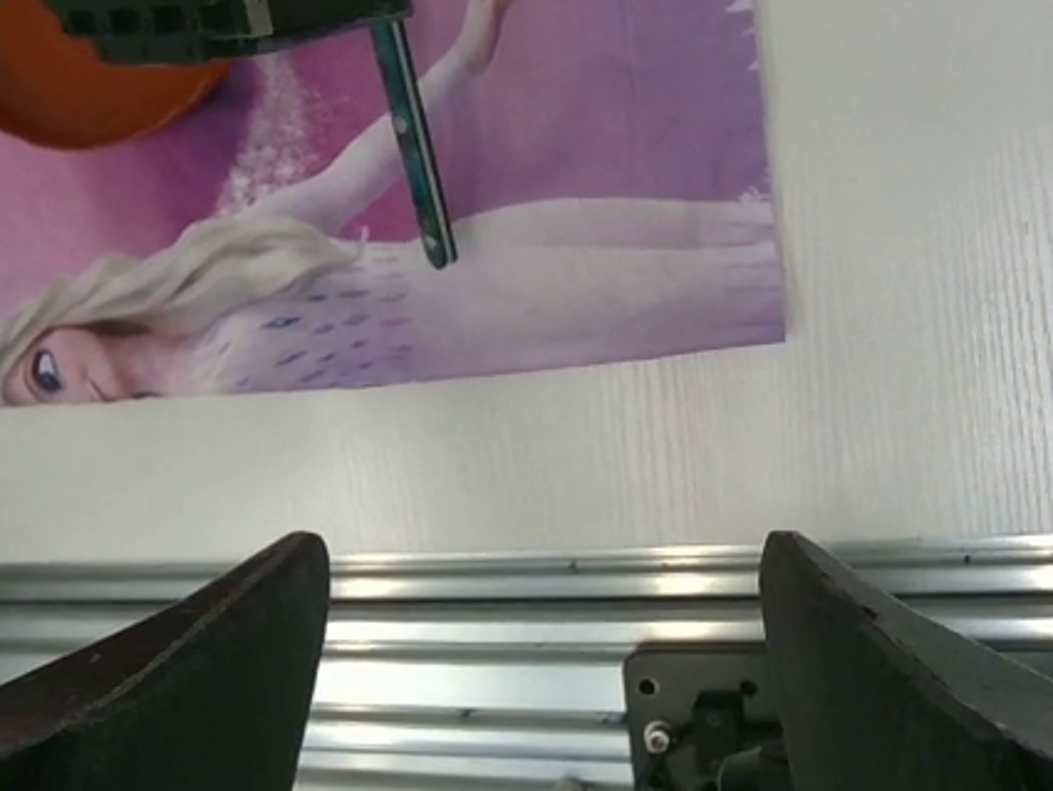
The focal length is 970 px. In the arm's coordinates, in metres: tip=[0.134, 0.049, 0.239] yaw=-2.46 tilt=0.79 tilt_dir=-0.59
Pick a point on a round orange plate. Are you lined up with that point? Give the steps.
Round orange plate: pixel (38, 83)
Where the gripper would land if it went straight down: (723, 385)
Offset right in the image: about -0.302 m
Offset up in the image: about 0.124 m
Image right, in the arm's axes = (cos(yaw), sin(yaw)) = (cos(-2.46), sin(-2.46)) = (-0.777, -0.630)
Image up, in the arm's axes = (-sin(yaw), cos(yaw)) = (0.630, -0.777)
Move = offset right * image right + offset up * image up = -0.302 * (-0.777, -0.630) + 0.124 * (0.630, -0.777) = (0.313, 0.094) m
New position = tip + move = (0.134, 0.049) + (0.313, 0.094) = (0.447, 0.143) m
Length of the move = sqrt(0.313^2 + 0.094^2) = 0.327 m
Lined up (within 0.02 m)? 0.327 >= 0.02, so no
